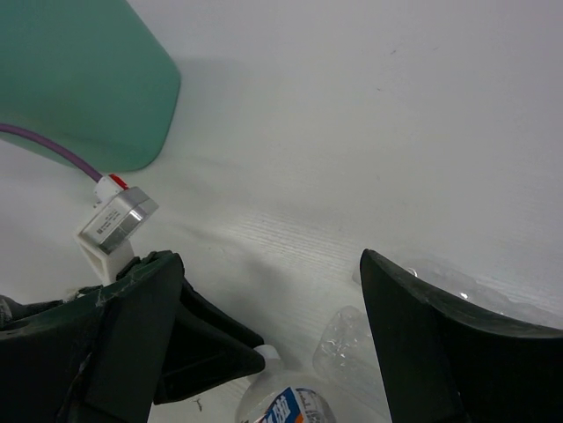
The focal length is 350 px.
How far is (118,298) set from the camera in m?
0.094

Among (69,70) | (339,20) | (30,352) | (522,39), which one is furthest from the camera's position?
(339,20)

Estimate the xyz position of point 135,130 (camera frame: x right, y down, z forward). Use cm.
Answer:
(-17.8, -10.1, 41.9)

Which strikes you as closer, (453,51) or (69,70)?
(69,70)

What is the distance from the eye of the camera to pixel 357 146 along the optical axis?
37.6 cm

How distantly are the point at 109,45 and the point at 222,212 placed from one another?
0.698 feet

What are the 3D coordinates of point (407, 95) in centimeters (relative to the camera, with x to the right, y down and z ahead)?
(13.6, -12.9, 37.6)

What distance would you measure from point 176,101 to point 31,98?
19.7 centimetres

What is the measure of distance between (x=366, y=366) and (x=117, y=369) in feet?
0.864

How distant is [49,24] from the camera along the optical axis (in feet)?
0.983

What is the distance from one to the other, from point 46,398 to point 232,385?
1.009ft

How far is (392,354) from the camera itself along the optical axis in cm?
10.7

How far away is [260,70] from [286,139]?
11.7 centimetres

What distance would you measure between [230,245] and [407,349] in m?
0.309

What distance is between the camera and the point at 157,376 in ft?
0.394

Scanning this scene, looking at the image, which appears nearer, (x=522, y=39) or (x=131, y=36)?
(x=522, y=39)

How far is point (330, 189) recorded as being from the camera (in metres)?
0.371

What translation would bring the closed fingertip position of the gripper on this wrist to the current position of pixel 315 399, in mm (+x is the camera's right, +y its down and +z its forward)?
(28, 114, 100)

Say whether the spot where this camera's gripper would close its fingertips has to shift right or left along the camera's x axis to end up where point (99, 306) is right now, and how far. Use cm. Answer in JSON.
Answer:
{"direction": "left", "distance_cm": 4.2}

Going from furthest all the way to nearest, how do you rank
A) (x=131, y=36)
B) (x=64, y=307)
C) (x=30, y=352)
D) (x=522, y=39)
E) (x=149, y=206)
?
(x=131, y=36)
(x=522, y=39)
(x=149, y=206)
(x=64, y=307)
(x=30, y=352)

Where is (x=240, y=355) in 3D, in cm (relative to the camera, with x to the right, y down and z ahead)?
(-3.3, 11.0, 27.1)

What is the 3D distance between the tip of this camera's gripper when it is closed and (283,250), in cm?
21.9

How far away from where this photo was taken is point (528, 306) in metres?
0.282

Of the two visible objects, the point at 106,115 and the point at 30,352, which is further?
the point at 106,115

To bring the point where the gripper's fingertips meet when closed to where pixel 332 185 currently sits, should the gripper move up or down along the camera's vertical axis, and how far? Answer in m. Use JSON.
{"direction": "up", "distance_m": 0.050}

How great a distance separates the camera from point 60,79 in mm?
321

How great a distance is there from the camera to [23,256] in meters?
0.493
